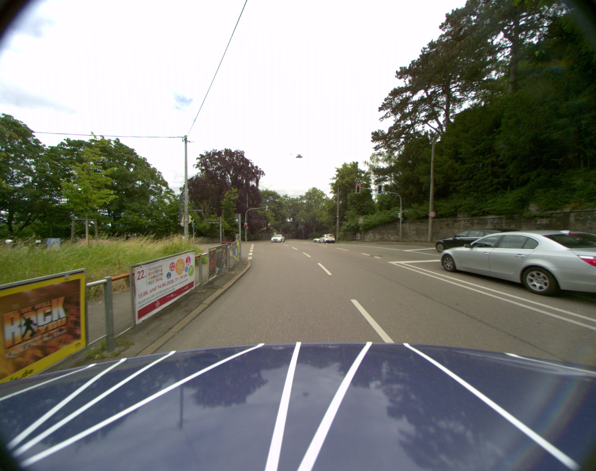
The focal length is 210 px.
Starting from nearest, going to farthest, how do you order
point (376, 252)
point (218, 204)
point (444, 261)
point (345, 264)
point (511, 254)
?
point (511, 254)
point (444, 261)
point (345, 264)
point (376, 252)
point (218, 204)

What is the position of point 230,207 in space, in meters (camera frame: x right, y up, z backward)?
(-11.09, 4.83, -33.80)

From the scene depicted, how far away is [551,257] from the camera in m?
4.54

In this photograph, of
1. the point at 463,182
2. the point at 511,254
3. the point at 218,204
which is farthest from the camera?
the point at 218,204

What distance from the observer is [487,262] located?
232 inches

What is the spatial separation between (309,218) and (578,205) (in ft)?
181

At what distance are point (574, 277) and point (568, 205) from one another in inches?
433

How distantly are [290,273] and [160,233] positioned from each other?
25.4 metres

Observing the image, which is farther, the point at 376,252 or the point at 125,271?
the point at 376,252

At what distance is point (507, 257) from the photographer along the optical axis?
5.44 metres

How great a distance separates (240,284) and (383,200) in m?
24.5

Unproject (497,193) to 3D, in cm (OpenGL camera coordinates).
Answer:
(1418, 315, -1495)

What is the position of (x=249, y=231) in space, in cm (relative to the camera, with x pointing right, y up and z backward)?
(-953, 122, -4046)

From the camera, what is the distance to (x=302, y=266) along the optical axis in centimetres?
1094

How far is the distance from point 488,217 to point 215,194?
35.2 metres

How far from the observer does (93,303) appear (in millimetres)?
2539

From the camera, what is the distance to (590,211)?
965cm

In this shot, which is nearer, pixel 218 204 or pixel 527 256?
pixel 527 256

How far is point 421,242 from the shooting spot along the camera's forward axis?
2200cm

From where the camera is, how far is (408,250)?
1697 cm

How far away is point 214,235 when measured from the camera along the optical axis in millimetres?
31533

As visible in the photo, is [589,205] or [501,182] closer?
[589,205]

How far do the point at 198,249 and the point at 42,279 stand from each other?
5.10m
